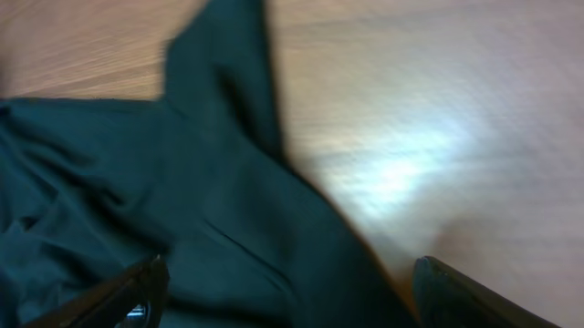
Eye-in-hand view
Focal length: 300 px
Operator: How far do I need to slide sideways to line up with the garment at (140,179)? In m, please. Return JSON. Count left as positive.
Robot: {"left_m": 0.140}
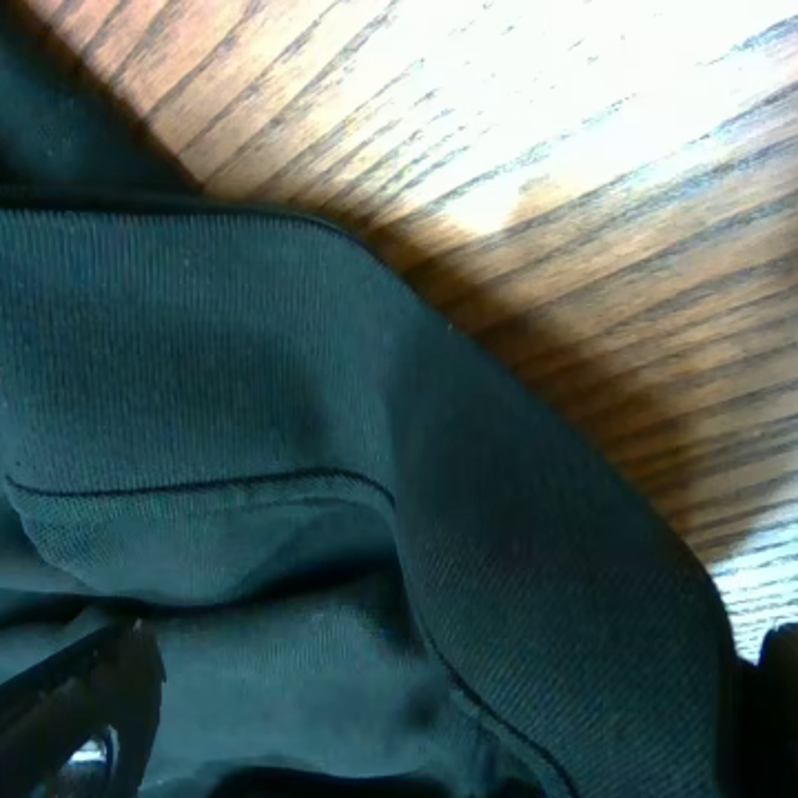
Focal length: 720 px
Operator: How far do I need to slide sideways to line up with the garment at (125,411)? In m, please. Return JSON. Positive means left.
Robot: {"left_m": 0.068}
